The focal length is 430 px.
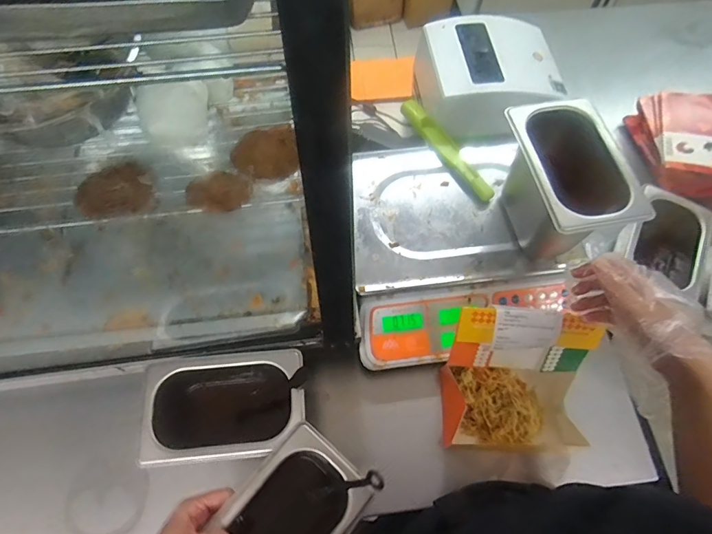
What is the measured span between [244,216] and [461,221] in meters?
0.30

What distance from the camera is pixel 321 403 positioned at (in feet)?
2.09

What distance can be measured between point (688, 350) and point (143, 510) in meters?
0.64

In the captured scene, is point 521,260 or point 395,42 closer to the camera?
point 521,260

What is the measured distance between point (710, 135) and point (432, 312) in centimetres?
64.4

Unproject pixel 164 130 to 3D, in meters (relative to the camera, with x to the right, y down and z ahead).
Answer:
(-0.226, -0.161, 0.507)

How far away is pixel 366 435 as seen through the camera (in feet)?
2.06

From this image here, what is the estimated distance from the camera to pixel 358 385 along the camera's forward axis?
647 mm

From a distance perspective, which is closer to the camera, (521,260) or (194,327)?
(194,327)

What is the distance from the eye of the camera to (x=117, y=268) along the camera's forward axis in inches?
21.86

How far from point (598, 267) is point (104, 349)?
55.0 centimetres

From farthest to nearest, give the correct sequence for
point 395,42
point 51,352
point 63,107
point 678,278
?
1. point 395,42
2. point 678,278
3. point 51,352
4. point 63,107

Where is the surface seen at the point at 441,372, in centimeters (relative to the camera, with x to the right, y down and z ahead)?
(12.3, 15.1, 61.6)

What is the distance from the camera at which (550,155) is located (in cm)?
60.6

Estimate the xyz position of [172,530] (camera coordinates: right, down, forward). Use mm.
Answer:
(-174, 249, 407)

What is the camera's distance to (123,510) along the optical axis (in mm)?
555

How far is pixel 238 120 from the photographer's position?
0.66 m

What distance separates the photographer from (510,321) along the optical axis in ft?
1.69

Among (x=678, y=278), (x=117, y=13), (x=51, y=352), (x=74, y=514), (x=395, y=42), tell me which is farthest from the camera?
(x=395, y=42)

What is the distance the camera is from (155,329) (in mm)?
510

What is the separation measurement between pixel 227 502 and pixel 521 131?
519 millimetres

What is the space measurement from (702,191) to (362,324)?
2.361 feet

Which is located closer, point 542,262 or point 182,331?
point 182,331
